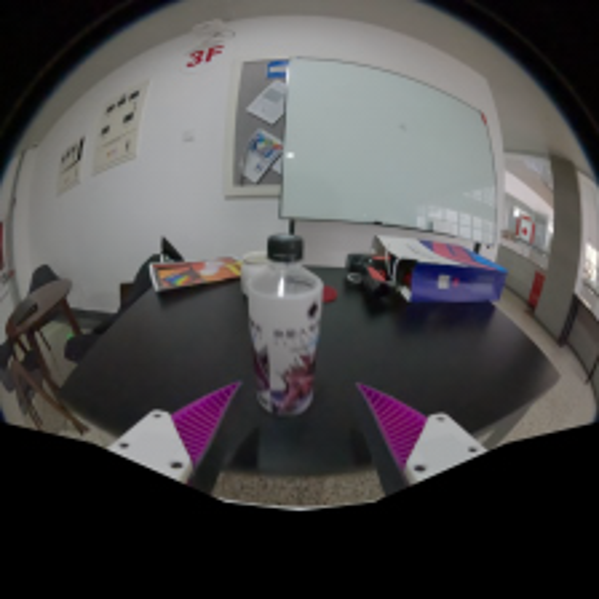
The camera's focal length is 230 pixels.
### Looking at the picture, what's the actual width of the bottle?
About 6.0 cm

